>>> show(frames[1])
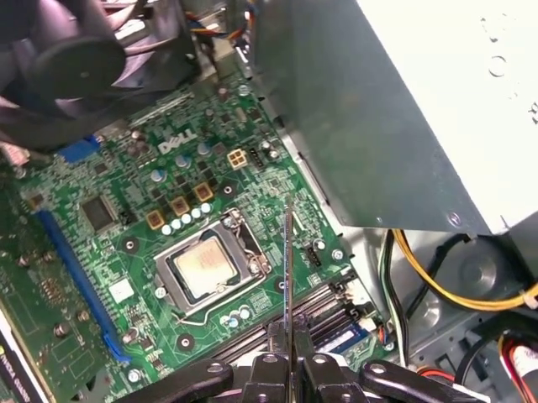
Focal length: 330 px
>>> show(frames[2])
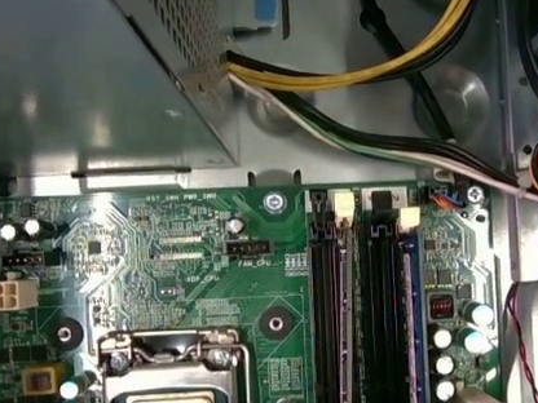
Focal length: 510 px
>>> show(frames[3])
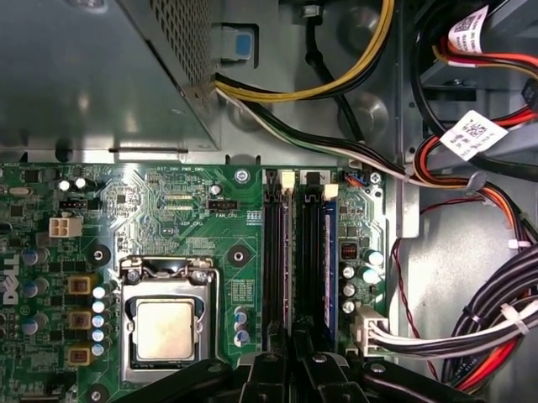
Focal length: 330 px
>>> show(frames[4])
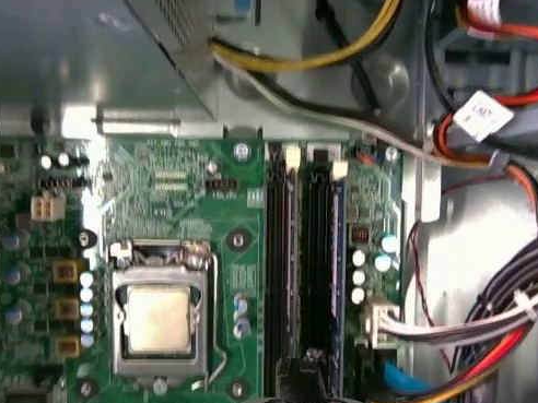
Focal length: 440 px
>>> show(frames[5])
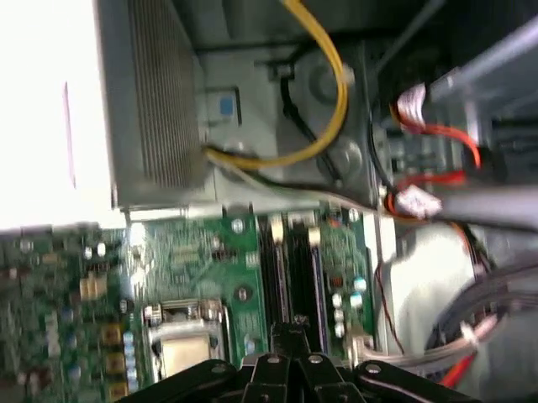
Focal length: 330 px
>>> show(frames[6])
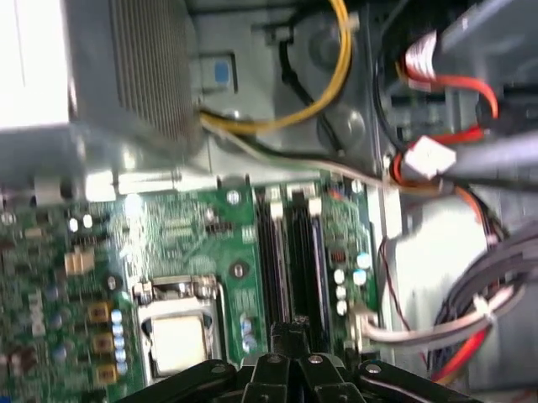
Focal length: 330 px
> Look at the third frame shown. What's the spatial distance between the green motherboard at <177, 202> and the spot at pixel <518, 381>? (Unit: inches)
9.2
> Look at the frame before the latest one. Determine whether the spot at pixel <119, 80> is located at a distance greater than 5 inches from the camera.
No
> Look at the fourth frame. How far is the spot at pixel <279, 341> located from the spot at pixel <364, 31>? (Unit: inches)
6.4
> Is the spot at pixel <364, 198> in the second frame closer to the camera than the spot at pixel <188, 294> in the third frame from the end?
Yes
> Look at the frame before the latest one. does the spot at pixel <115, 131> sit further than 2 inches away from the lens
Yes
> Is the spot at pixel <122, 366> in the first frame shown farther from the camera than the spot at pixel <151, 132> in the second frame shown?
Yes
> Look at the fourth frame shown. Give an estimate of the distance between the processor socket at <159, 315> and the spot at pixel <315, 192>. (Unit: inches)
3.8
